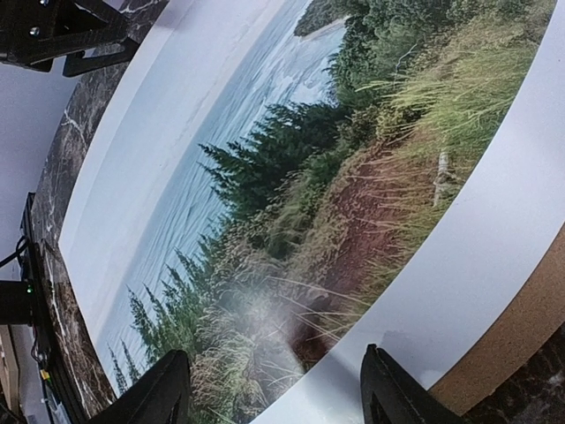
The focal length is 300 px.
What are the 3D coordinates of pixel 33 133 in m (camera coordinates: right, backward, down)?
(-0.390, -0.370, -0.127)

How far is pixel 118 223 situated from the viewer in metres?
0.198

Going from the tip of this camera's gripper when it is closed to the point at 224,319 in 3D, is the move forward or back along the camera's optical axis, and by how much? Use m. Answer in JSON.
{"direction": "forward", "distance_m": 0.040}

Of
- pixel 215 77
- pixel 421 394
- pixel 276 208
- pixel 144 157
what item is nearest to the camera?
pixel 421 394

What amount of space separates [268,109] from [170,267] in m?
0.098

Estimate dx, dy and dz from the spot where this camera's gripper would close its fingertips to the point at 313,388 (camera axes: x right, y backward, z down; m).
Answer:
(0.015, -0.012, 0.017)

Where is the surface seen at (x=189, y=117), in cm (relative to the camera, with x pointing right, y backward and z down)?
(-5.0, -16.9, -5.7)

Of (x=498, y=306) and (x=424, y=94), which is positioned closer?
(x=498, y=306)

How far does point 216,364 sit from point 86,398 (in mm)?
218

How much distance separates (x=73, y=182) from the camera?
10.96 inches

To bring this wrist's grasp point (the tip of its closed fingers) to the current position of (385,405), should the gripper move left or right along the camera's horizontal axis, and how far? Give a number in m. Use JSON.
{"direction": "right", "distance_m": 0.031}

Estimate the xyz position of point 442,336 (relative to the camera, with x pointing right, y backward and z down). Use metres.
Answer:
(0.056, -0.084, 0.041)

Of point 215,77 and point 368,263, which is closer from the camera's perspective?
point 368,263

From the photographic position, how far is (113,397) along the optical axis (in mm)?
194

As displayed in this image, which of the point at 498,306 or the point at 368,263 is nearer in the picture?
the point at 498,306

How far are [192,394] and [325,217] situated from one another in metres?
0.118

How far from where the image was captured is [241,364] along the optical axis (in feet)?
0.410

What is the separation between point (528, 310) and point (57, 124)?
1.828ft

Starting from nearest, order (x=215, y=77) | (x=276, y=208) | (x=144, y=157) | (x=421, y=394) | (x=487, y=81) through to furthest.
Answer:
(x=421, y=394) < (x=487, y=81) < (x=276, y=208) < (x=215, y=77) < (x=144, y=157)

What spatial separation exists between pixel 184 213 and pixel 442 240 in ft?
0.409

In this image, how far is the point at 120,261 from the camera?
191mm

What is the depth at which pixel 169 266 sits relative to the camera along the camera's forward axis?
160 mm

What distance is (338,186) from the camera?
112 millimetres

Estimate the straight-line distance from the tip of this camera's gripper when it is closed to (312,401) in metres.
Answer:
0.030

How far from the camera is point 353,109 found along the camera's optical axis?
0.113 meters

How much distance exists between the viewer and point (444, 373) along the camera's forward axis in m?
0.081

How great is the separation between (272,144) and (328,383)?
103mm
